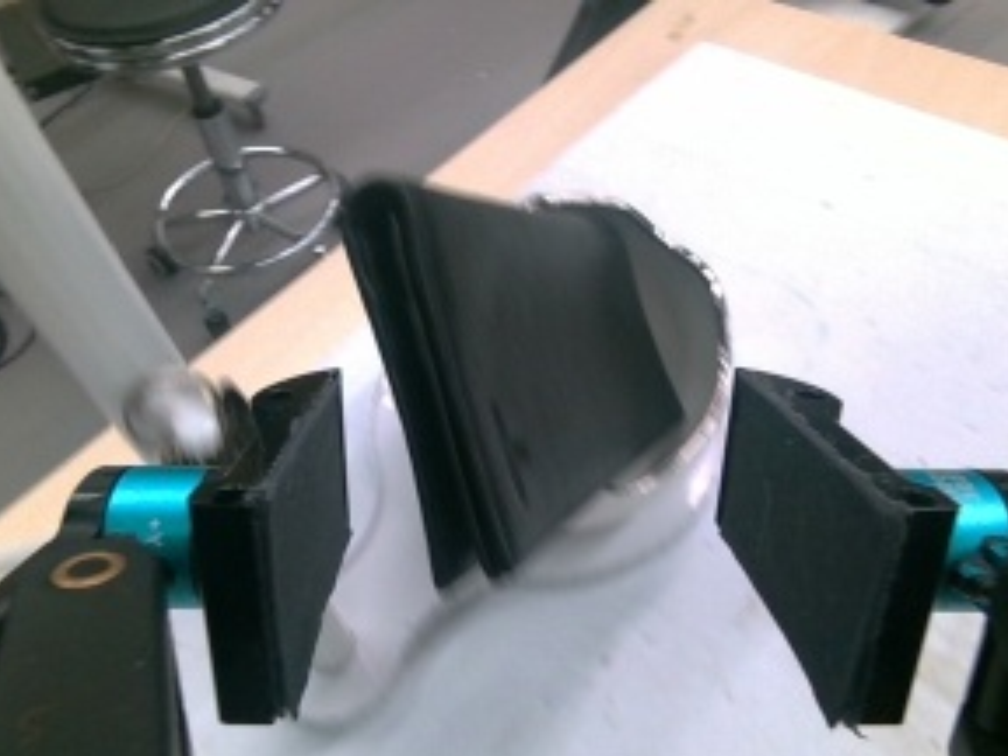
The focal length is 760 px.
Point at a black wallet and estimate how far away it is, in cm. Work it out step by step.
Location: (537, 400)
Edge pixels: (480, 199), (566, 520)
Size in pixels = sqrt((566 - 480)**2 + (520 - 199)**2) = 332 px
Actual size ~ 8.5 cm
Depth = focal length * actual size / size in pixels = 760 * 8.5 / 332 = 19.5 cm
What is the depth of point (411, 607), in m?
0.31
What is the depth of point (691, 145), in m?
0.49
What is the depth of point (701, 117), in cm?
50.5
